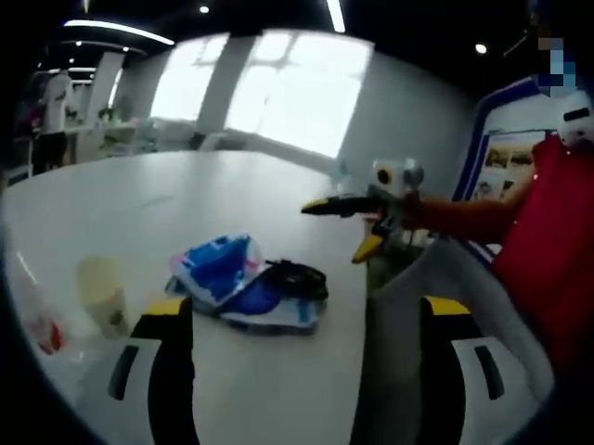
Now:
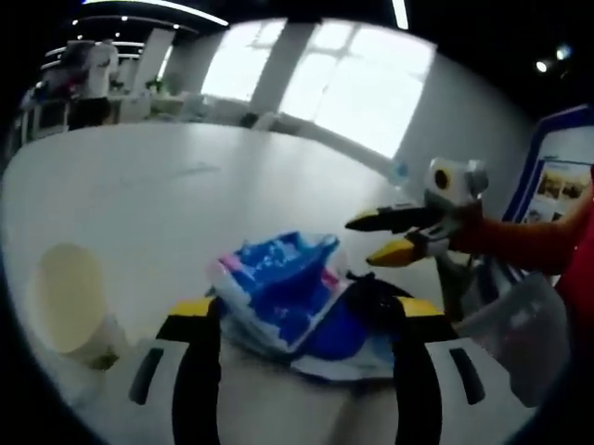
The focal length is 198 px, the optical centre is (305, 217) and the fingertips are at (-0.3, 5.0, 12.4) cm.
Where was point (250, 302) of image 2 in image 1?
[192, 275]
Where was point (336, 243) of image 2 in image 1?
[249, 238]
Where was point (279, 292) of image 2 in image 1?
[210, 270]
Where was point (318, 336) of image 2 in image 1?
[242, 300]
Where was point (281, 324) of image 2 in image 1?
[213, 289]
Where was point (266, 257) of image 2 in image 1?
[203, 251]
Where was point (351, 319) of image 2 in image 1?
[268, 289]
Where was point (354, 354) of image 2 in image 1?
[270, 311]
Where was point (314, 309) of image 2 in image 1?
[236, 282]
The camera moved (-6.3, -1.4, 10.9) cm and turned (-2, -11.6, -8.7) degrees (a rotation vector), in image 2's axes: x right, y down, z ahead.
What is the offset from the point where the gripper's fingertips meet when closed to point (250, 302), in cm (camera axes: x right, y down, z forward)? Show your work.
In image 1: (192, 275)
Lens distortion: noticeable, but triangulation still works here
With the camera's turn undone = (192, 275) rotated by (2, 11.6, 8.7) degrees = (235, 250)
Shift in y = 250 - 302 = -52 px
Pixels from centre = 250 - 217 = 33 px
Depth = (focal length × move down - pixels from centre × move ahead) / shift = (198 × (-1.4) - 33 × 10.9) / (-52) = (-277.2 - 359.7) / (-52) = -636.9 / (-52) = 12.2 cm
Right of the camera ≈ -3.7 cm
Down from the camera ≈ 5.8 cm
From the fingertips = (right, down, depth) - fingertips = (-3.7, 5.8, 12.2) - (-0.3, 5.0, 12.4) = (-3.4, 0.8, -0.2) cm
Between the fingers? maybe
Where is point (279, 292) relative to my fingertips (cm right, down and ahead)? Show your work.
In image 1: (210, 270)
Lens distortion: noticeable, but triangulation still works here
With the camera's turn undone = (210, 270) rotated by (2, 11.6, 8.7) degrees = (250, 248)
Shift in y = 248 - 292 = -44 px
Pixels from centre = 248 - 217 = 31 px
Depth = (focal length × move down - pixels from centre × move ahead) / shift = (198 × (-1.4) - 31 × 10.9) / (-44) = (-277.2 - 337.9) / (-44) = -615.1 / (-44) = 14.0 cm
Right of the camera ≈ -1.9 cm
Down from the camera ≈ 5.6 cm
From the fingertips = (right, down, depth) - fingertips = (-1.9, 5.6, 14.0) - (-0.3, 5.0, 12.4) = (-1.6, 0.6, 1.6) cm
Between the fingers? no
